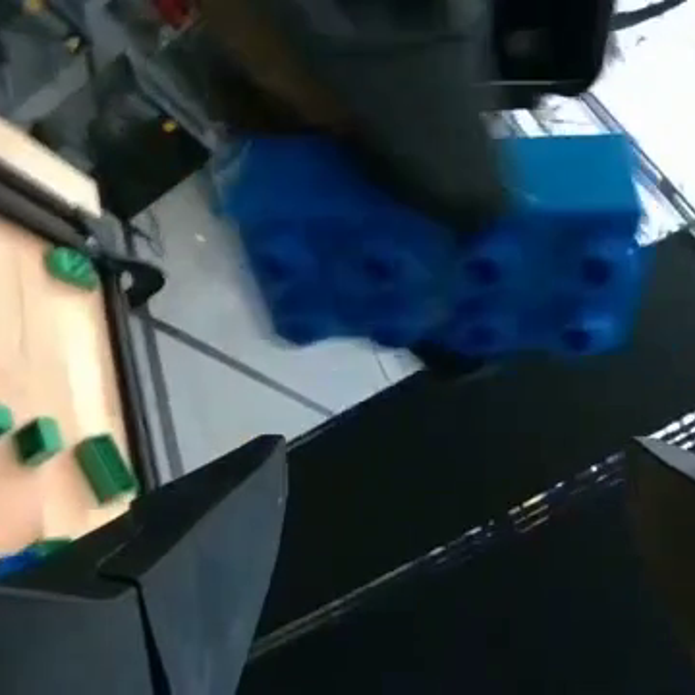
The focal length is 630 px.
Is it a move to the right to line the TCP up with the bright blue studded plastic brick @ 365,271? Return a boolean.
false
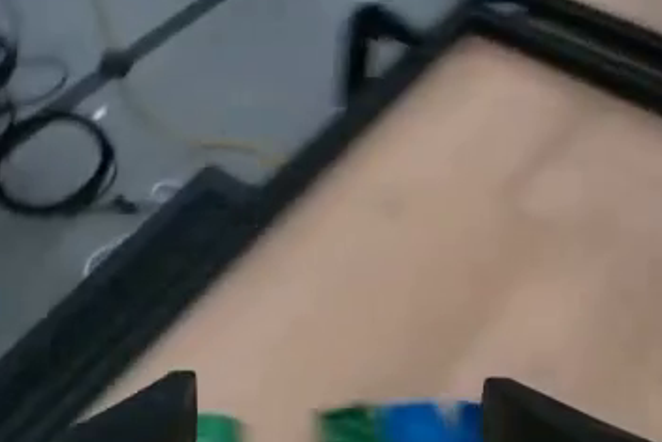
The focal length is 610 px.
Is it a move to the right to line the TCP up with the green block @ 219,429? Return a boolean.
false
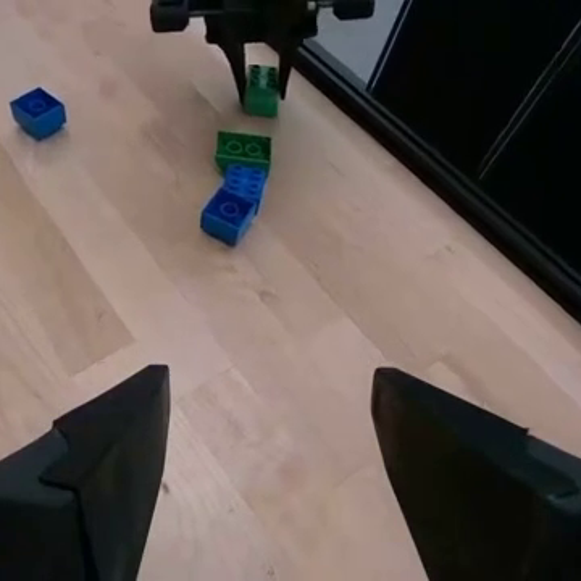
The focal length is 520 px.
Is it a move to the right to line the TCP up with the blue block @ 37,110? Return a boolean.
false
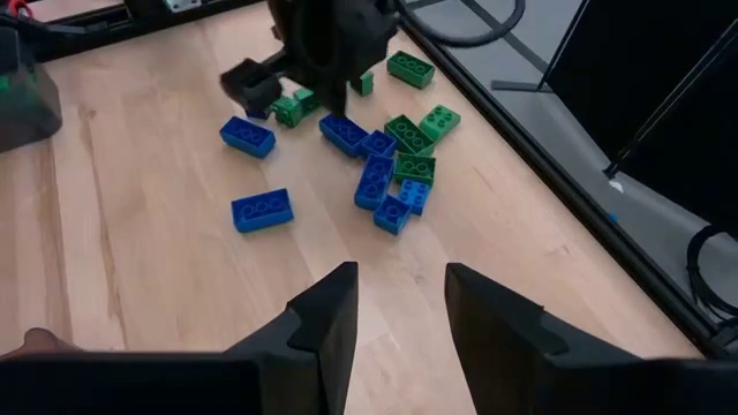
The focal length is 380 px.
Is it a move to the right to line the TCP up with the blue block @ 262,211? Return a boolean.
false
